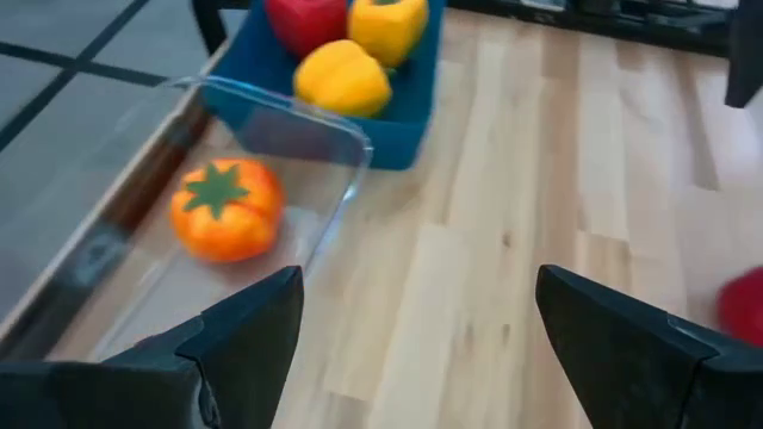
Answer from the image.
Relative to my gripper, is the orange tomato at (227, 209) on the left or the right?
A: right B: left
Answer:
B
How far ahead of your fingertips is the orange tomato at (227, 209), counting only the way the gripper faces?
A: 147 millimetres B: 95 millimetres
Answer:
A
